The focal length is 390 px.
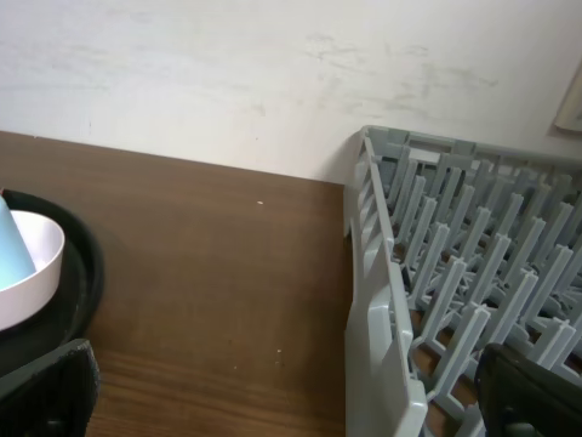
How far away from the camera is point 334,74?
54.7 cm

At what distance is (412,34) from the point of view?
1.694 ft

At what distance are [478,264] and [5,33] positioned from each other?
69.9cm

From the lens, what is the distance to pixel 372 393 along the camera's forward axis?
0.224 metres

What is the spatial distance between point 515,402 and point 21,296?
0.305 meters

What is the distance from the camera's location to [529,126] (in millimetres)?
560

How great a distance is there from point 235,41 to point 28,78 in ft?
1.065

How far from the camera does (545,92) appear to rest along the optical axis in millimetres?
536

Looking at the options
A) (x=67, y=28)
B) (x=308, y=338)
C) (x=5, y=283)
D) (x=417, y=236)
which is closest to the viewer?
(x=5, y=283)

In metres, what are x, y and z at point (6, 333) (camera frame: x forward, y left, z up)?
(0.288, 0.214, -0.086)

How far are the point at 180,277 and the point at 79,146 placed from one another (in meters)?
0.366

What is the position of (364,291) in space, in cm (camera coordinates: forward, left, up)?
(30.8, -5.7, -5.7)

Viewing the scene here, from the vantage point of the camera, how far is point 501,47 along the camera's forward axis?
1.690ft

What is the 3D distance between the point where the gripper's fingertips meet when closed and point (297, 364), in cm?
22.8

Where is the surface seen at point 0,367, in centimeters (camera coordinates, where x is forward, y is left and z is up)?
(26.7, 20.3, -10.4)

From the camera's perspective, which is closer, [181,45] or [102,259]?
[102,259]

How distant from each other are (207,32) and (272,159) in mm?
200

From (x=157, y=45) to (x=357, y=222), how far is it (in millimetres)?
382

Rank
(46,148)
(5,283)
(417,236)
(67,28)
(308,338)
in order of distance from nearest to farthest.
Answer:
(5,283) → (308,338) → (417,236) → (67,28) → (46,148)

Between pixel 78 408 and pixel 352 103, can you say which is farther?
pixel 352 103

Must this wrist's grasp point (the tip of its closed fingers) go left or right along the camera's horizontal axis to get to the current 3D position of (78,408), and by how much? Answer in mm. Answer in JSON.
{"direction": "left", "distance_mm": 45}

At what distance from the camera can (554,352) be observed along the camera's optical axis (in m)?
0.258

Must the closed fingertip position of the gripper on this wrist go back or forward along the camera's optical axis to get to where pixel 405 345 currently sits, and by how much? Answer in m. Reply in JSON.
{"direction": "forward", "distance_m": 0.106}

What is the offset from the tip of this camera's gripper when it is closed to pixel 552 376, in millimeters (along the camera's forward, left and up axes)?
(-20, -52, 5)

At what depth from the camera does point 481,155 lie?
560 millimetres

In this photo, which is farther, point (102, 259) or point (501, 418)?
point (102, 259)

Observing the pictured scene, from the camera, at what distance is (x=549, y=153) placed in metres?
0.575
